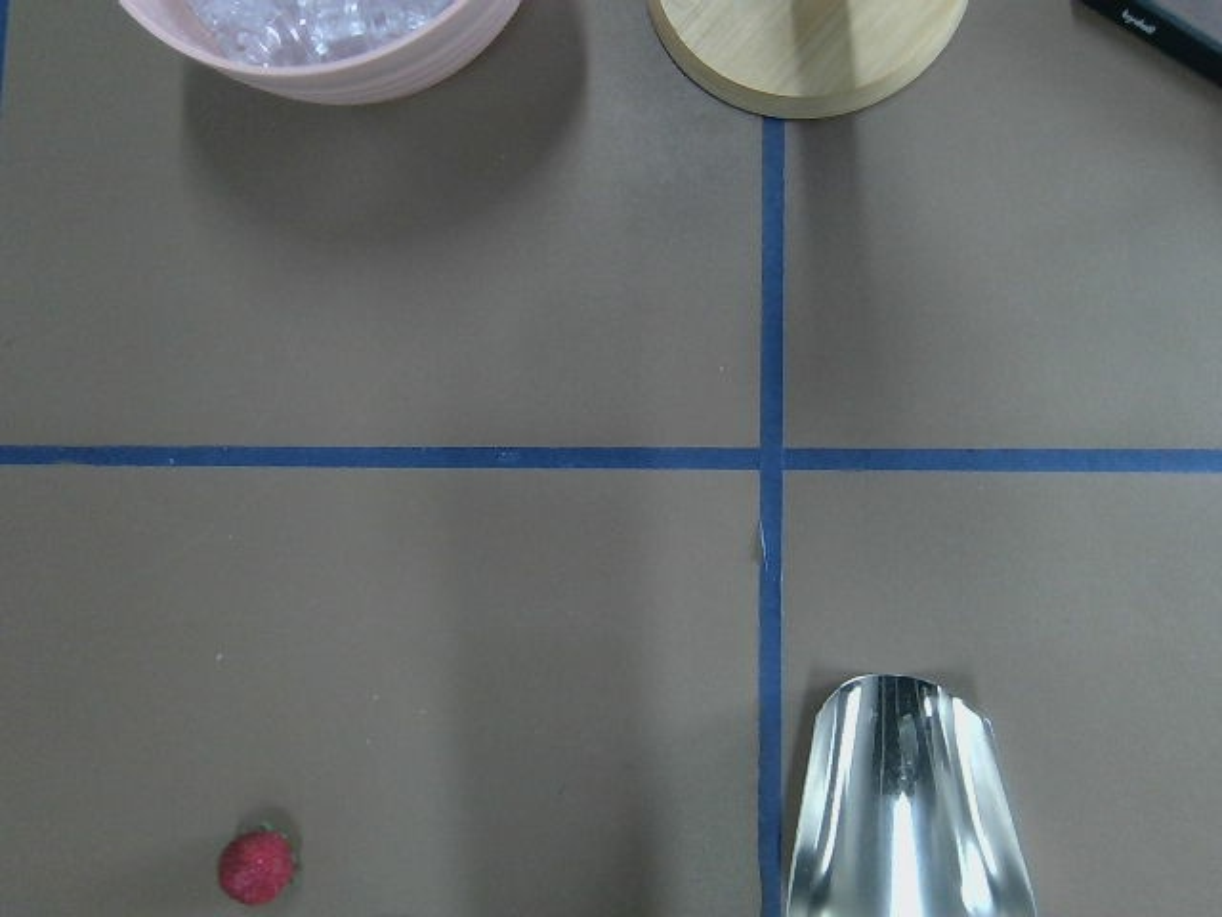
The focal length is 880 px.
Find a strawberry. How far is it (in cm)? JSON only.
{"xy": [256, 868], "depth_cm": 38.4}
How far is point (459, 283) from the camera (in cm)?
42.0
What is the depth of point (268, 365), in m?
0.427
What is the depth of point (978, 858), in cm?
35.4
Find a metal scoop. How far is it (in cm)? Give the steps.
Position in the image: (905, 826)
Opposite edges: (802, 795), (1003, 795)
Size in pixels = 1003 - 802 = 201 px
True size ~ 8.1 cm
Distance from the camera = focal length * true size / size in pixels = 880 * 8.1 / 201 = 35.5 cm
